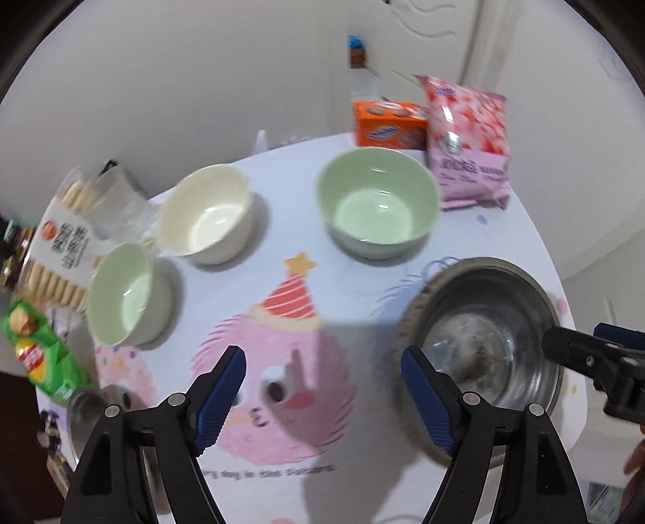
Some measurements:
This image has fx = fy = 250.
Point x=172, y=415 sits 6.1 centimetres from the camera.
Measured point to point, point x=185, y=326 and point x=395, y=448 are 24.9 centimetres apart.
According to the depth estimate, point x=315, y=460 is 19.0 centimetres from the camera.
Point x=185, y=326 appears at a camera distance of 24.0 centimetres.
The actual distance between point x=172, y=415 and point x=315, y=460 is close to 18.3 centimetres.
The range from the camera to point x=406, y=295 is 23.7 centimetres.
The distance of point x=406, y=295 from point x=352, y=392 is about 10.7 centimetres.
